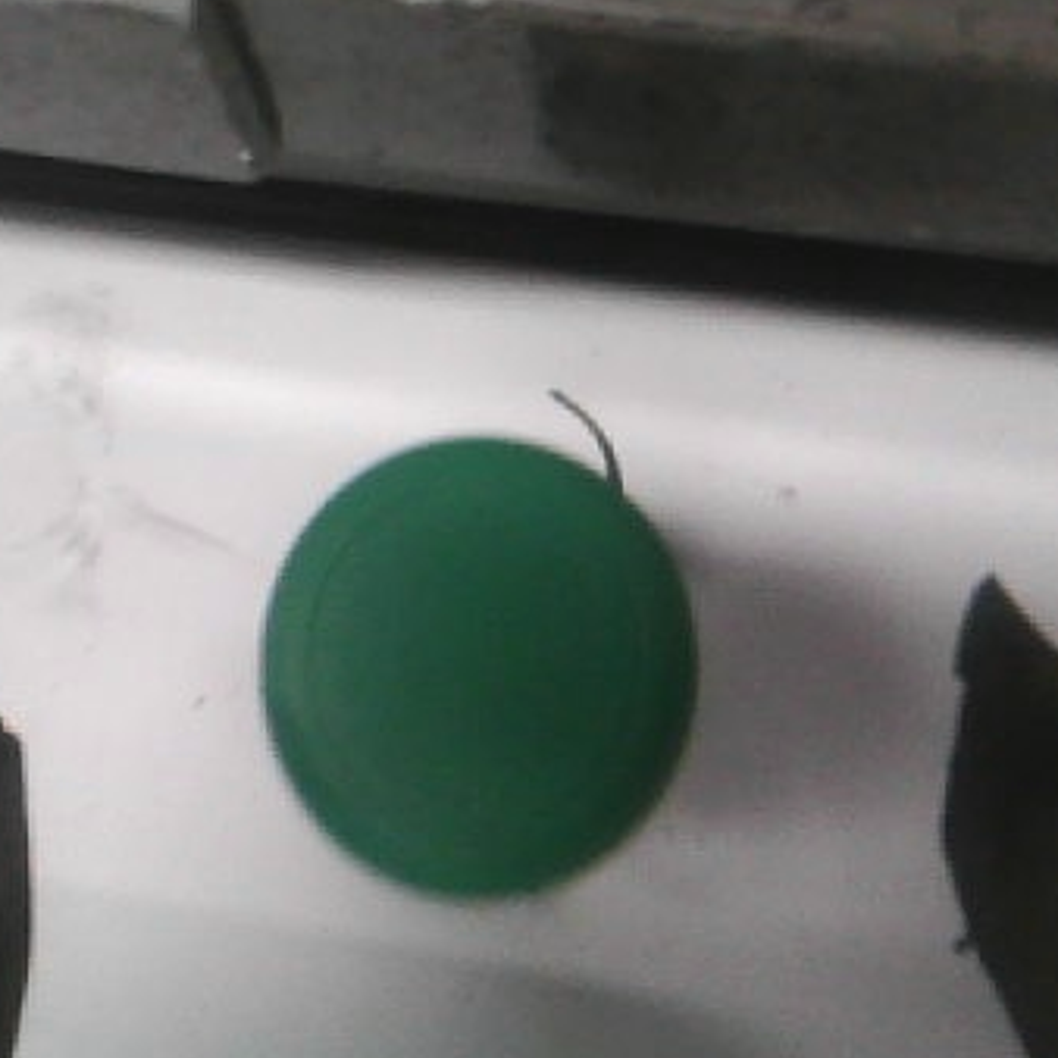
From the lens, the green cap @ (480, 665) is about 134 millimetres away.
